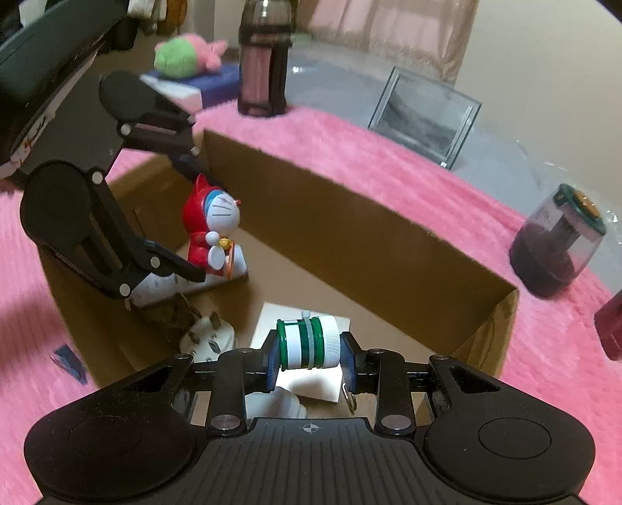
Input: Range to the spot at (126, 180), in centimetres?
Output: 22.7cm
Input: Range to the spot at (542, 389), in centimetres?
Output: 24.7cm
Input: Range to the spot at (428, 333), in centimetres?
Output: 25.8cm
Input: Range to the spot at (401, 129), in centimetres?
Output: 57.0cm
